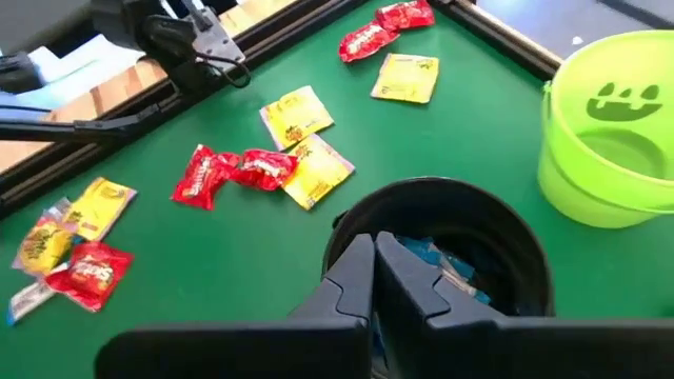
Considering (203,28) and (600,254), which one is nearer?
(600,254)

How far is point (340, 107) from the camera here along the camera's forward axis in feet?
1.51

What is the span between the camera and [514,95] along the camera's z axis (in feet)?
1.36

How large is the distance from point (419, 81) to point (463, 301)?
1.382 ft

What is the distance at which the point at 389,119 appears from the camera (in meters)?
0.43

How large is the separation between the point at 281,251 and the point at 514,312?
0.769ft

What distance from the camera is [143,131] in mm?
509

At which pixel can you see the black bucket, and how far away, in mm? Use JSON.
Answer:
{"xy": [437, 253], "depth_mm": 302}

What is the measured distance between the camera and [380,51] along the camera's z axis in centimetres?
49.5

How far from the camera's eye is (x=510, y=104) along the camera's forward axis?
410 mm

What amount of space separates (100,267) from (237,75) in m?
0.32

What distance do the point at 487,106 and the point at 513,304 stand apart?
251 millimetres

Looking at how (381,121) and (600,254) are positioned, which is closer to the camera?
(600,254)

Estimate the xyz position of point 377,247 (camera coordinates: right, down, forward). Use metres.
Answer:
(0.009, 0.015, 0.091)

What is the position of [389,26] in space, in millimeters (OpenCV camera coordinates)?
(66, -238, 499)

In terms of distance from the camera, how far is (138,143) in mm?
507

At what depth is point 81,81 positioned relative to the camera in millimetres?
625

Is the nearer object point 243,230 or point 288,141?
point 243,230
